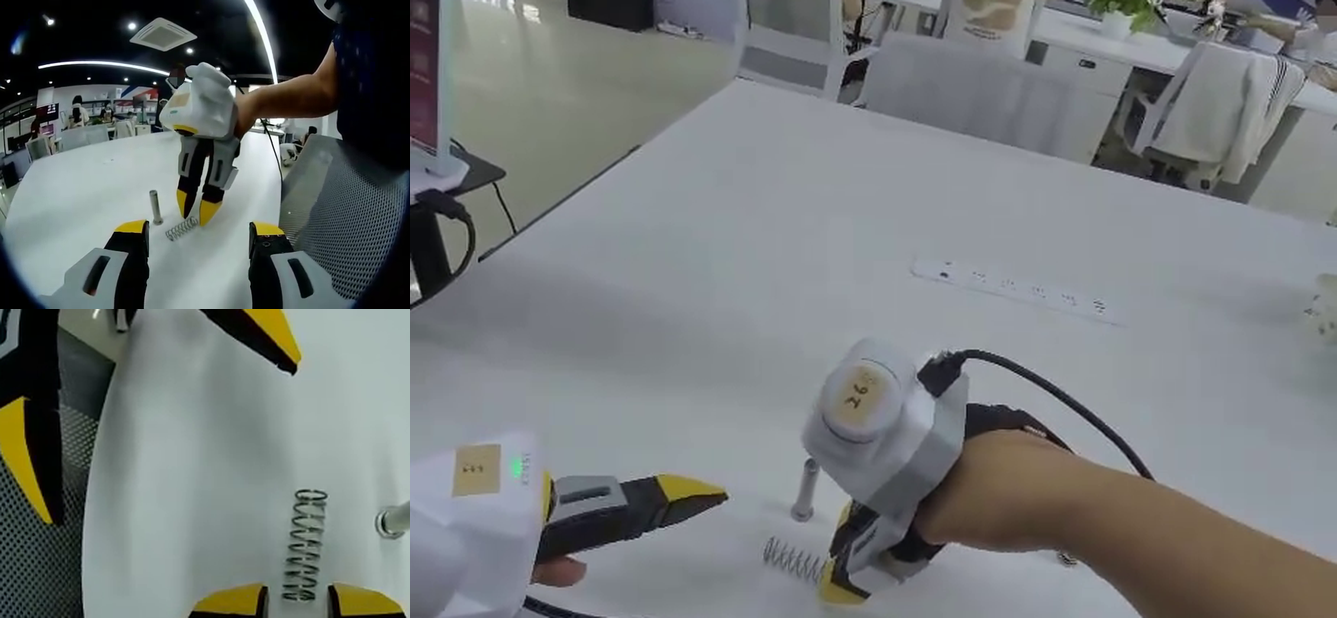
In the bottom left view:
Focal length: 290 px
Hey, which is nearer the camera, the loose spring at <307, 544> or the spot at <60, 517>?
spot at <60, 517>

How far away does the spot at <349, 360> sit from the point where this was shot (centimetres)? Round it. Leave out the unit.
15

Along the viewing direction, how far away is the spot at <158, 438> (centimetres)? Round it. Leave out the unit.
17

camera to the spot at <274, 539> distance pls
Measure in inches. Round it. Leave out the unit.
5

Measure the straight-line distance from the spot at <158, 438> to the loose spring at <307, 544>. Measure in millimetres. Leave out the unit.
103

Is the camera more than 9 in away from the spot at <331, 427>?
no

